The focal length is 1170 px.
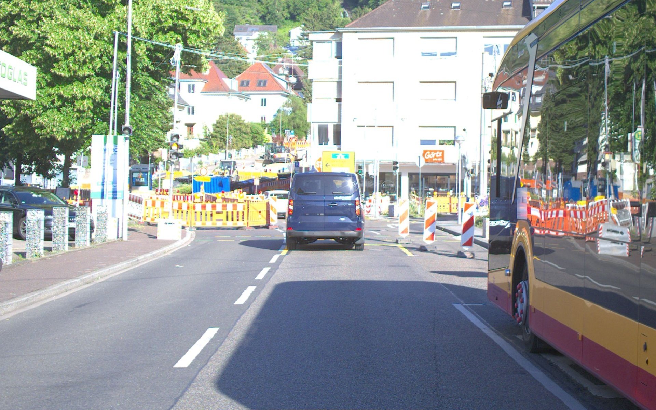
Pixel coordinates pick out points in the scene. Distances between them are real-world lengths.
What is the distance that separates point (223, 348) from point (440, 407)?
11.9 feet

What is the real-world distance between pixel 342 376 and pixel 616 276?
2.84 m

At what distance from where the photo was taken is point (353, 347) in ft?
37.7

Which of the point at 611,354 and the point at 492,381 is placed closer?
the point at 611,354

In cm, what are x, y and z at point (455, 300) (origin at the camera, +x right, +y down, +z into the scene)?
(184, 140, 1663)

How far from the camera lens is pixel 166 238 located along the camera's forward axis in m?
33.9

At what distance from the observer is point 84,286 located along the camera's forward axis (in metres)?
19.2

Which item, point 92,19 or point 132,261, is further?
point 92,19

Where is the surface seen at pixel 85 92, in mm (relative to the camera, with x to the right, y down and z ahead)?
(-8939, -4007, 43533)

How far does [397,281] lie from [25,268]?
22.6 feet

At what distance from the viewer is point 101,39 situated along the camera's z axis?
42883mm

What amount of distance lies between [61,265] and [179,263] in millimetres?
2913

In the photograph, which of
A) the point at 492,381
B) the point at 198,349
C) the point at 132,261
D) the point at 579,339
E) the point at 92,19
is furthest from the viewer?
the point at 92,19

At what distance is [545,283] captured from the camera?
407 inches

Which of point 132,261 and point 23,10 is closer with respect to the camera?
point 132,261

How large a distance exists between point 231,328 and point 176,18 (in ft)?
110

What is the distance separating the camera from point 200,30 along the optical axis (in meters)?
45.3

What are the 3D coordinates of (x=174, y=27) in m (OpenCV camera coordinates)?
(-5.84, -6.64, 45.05)

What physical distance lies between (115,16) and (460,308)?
32.0 meters

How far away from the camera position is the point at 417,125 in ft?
258

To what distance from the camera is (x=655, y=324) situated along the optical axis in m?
6.80

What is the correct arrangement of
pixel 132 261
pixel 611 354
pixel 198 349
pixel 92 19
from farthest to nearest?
pixel 92 19
pixel 132 261
pixel 198 349
pixel 611 354

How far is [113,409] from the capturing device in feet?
26.9
